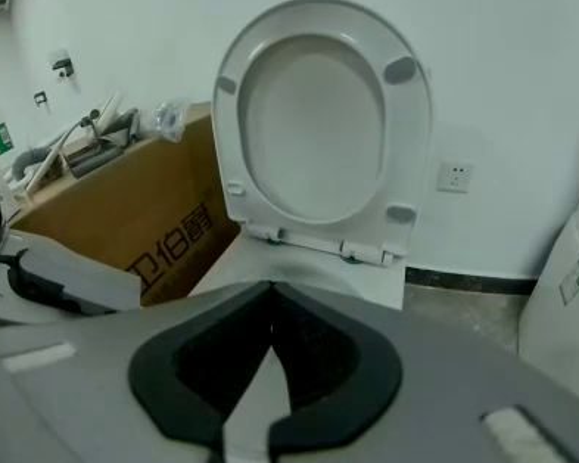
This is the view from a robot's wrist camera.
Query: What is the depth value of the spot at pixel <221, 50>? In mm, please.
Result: 462 millimetres
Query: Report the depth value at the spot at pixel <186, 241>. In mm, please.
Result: 498 millimetres
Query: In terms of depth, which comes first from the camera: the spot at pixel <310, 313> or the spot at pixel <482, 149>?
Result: the spot at pixel <310, 313>
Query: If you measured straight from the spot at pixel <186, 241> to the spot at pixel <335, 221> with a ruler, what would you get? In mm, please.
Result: 346 millimetres
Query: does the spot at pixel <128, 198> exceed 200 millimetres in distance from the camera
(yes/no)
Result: yes
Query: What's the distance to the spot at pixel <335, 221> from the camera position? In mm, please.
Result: 361 millimetres
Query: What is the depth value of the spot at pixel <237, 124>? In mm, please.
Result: 333 millimetres
